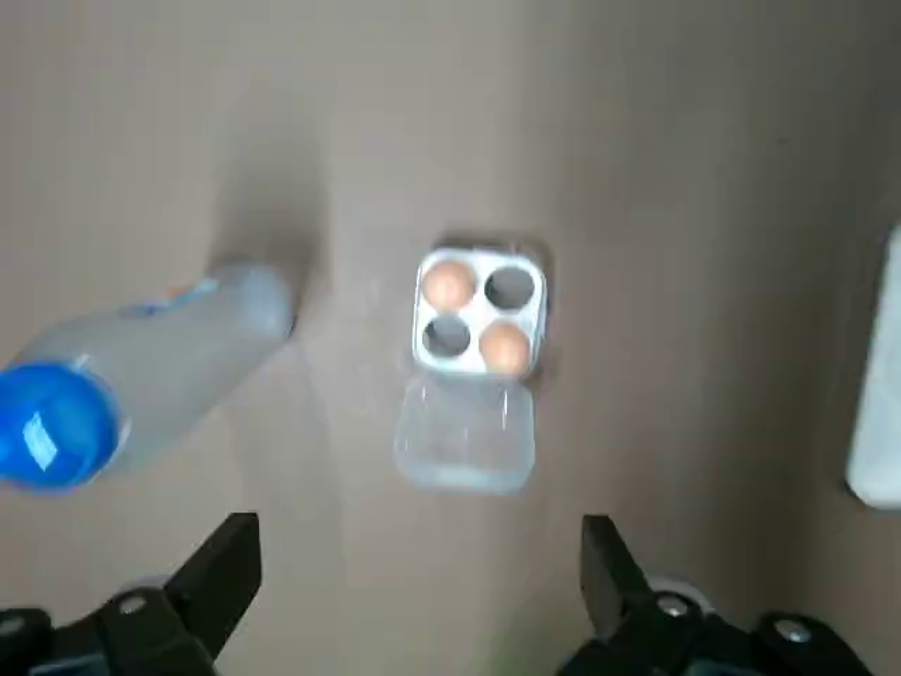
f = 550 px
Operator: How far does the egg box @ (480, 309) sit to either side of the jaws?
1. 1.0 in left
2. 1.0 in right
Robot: 2
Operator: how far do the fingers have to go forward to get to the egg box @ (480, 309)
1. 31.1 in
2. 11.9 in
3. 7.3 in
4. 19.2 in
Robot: 2
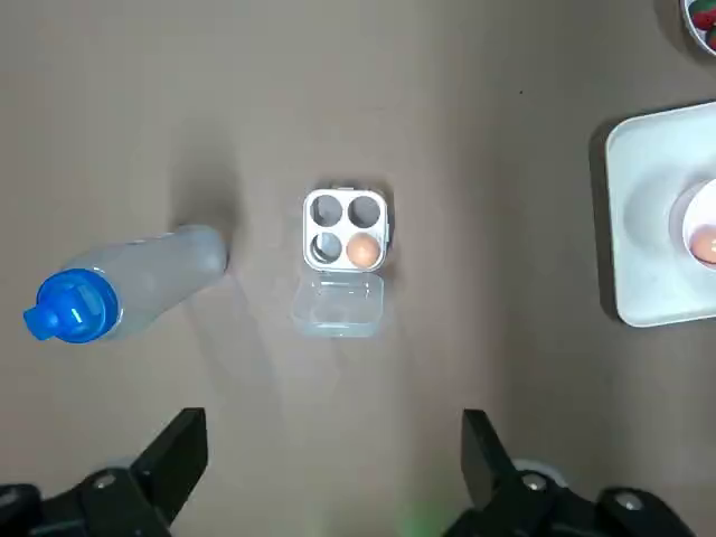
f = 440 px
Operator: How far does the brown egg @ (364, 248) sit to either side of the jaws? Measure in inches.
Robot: 0.3 in right
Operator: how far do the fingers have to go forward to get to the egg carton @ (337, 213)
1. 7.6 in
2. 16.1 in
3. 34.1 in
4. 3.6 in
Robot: 2
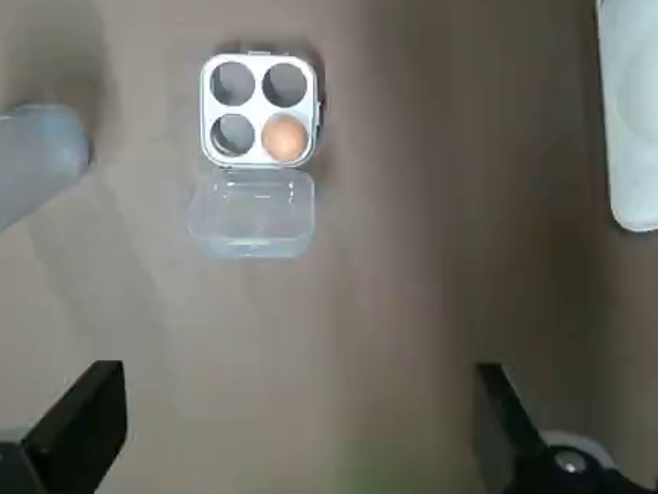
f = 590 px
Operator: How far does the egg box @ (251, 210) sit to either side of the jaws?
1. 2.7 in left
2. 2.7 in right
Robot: 1
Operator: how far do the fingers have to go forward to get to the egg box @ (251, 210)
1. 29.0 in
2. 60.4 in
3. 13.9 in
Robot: 3
